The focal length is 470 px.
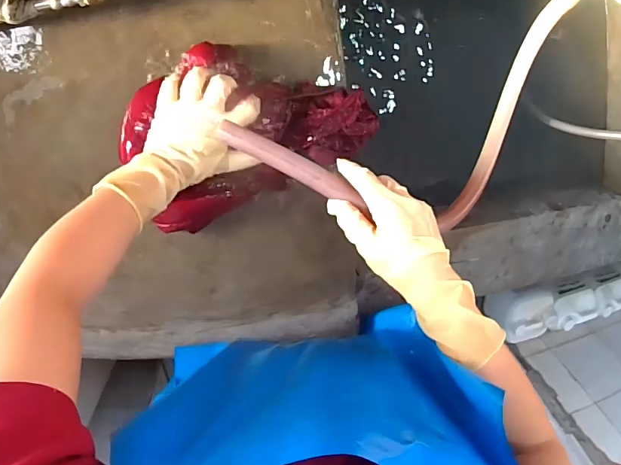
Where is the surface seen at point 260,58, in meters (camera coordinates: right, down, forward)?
(-0.063, -0.221, 0.562)

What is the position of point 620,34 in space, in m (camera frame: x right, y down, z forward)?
(0.653, -0.351, 0.732)

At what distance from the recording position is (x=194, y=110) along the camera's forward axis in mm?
478

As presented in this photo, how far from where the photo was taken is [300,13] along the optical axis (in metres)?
0.541

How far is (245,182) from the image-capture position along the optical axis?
573mm

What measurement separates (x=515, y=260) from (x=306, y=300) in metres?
0.394

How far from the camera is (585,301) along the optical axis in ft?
4.634

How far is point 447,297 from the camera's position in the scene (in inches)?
15.88

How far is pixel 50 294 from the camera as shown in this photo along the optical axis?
0.956 feet

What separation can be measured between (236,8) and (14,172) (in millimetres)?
389

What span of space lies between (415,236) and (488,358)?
0.135 metres

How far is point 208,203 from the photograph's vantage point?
566 mm

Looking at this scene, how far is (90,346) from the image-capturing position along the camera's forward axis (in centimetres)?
64.5

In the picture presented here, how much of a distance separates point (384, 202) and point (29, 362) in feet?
1.015

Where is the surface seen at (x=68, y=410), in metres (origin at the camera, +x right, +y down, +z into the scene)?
(-0.132, 0.111, 0.230)

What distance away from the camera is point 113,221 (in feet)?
1.286
